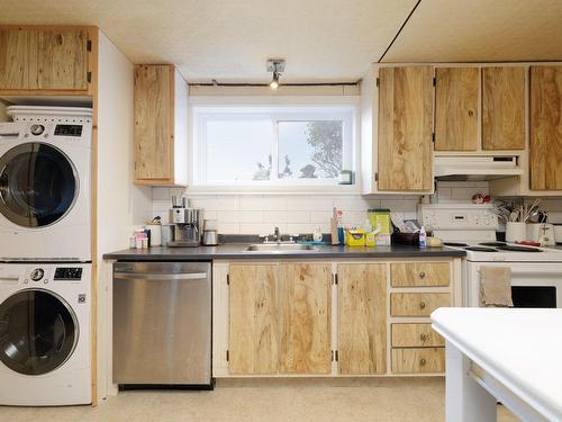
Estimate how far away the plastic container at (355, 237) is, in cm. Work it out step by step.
Opposite edges: (344, 237), (366, 237)
True span ≈ 16.8 cm
Span in the image = 366 - 344 = 22 px
Focal length ≈ 320 px
Depth = focal length · true span / span in the image = 320 · 16.8 / 22 = 244.4 cm
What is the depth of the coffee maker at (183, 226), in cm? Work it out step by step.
Opposite edges: (185, 206), (185, 246)
True span ≈ 31.8 cm
Span in the image = 246 - 206 = 40 px
Depth = focal length · true span / span in the image = 320 · 31.8 / 40 = 254.4 cm
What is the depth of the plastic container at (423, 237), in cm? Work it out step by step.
Opposite edges: (422, 226), (423, 248)
True span ≈ 17.2 cm
Span in the image = √((423 - 422)² + (248 - 226)²) = 22 px
Depth = focal length · true span / span in the image = 320 · 17.2 / 22 = 250.2 cm
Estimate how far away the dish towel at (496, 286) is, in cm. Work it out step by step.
Opposite edges: (495, 265), (495, 307)
True span ≈ 26.3 cm
Span in the image = 307 - 265 = 42 px
Depth = focal length · true span / span in the image = 320 · 26.3 / 42 = 200.4 cm
